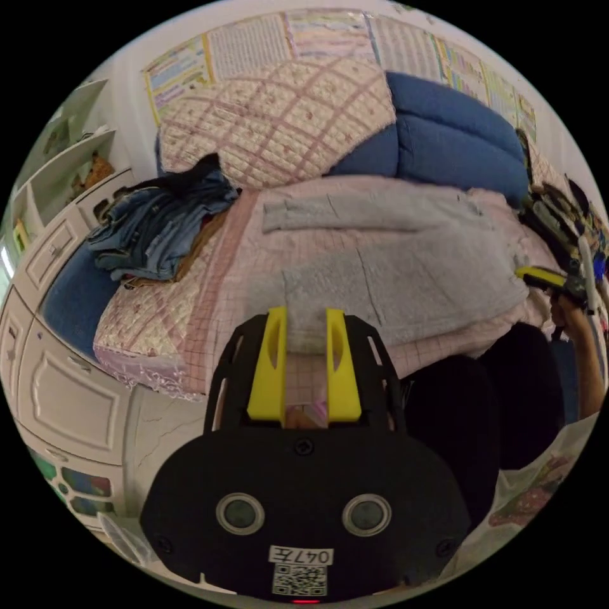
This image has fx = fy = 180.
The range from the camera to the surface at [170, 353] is 38.1 centimetres.
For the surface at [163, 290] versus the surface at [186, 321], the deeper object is the surface at [163, 290].
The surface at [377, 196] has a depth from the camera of 62.0 centimetres.
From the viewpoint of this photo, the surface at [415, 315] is 31.7 centimetres away.
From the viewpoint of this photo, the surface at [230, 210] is 73.0 centimetres away.
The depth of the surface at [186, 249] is 57.7 centimetres.
